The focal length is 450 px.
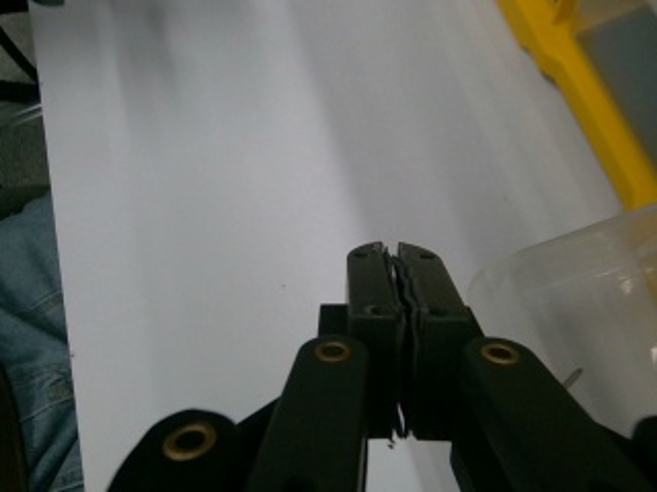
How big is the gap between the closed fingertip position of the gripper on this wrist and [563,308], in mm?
142

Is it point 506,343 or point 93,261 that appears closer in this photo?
point 506,343

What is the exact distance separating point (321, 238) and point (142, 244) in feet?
0.364

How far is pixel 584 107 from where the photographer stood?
8.53 inches

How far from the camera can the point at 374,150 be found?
257 mm

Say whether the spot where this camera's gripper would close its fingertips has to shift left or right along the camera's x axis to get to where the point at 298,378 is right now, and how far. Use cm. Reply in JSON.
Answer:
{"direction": "left", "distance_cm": 1.7}

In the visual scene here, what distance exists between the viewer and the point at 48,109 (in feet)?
1.054

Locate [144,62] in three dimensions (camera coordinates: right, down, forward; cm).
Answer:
(-12.9, -13.0, 31.8)

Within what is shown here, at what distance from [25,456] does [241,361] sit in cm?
21.4

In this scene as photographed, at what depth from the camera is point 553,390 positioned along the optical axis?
2.34 inches

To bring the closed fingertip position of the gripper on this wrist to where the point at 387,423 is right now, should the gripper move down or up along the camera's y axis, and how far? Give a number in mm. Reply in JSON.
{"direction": "down", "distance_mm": 25}

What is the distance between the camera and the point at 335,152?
263mm

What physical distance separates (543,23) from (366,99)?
103mm

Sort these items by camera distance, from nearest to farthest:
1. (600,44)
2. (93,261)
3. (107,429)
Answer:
(600,44) → (107,429) → (93,261)

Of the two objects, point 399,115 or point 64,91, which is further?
point 64,91

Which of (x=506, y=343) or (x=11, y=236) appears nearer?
(x=506, y=343)

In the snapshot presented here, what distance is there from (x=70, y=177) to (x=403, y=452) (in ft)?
0.873

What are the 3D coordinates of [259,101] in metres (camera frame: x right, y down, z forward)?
(-0.044, -0.092, 0.286)

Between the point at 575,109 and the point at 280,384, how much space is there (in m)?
0.208

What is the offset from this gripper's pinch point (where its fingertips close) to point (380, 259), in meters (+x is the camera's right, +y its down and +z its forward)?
(-0.001, -0.003, -0.010)

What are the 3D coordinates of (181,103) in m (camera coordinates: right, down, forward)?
(-0.097, -0.095, 0.300)

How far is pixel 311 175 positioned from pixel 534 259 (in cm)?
16.1

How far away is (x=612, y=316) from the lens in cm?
20.3

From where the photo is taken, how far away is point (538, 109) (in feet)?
0.795

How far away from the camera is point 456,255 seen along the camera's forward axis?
22.9cm

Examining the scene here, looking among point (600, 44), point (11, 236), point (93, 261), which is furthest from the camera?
point (11, 236)

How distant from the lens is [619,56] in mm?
194
